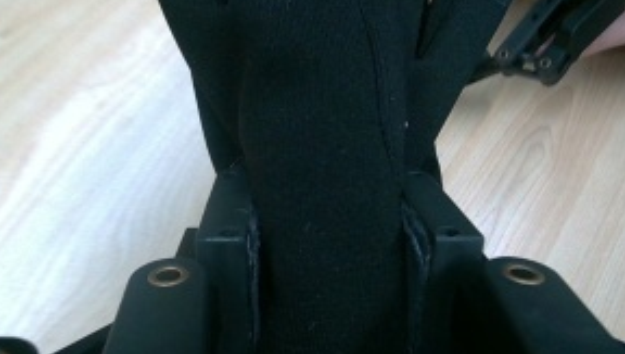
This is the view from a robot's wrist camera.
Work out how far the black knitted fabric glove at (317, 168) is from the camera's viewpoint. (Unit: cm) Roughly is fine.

Relative to the camera, the black knitted fabric glove at (317, 168) sits at a depth of 9 centimeters.

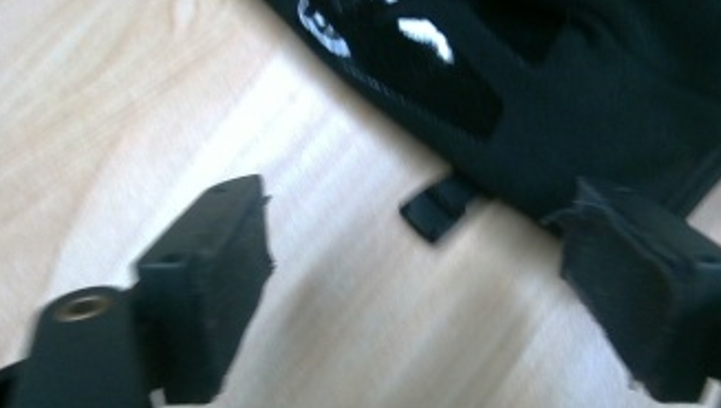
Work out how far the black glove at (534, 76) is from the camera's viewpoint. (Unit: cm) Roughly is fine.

Relative to the camera, the black glove at (534, 76) sits at a depth of 13 centimeters.

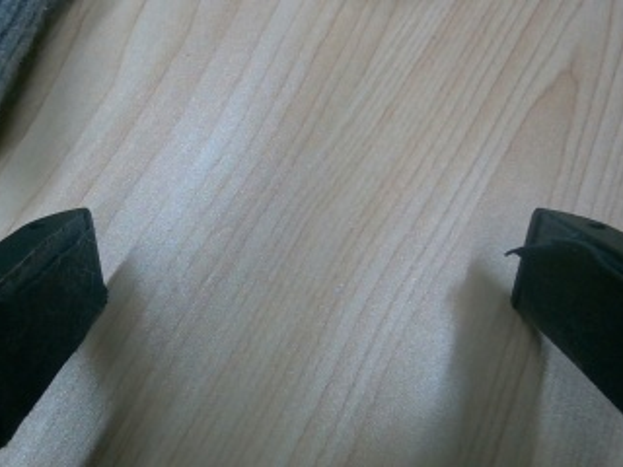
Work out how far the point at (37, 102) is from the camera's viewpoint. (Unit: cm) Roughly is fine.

Relative to the camera, the point at (37, 102) sits at a depth of 11 centimeters.

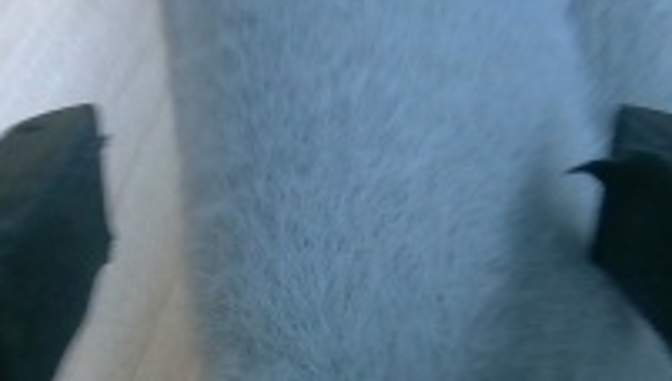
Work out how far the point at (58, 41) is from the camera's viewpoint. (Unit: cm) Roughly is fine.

Relative to the camera, the point at (58, 41) sits at a depth of 17 centimeters.

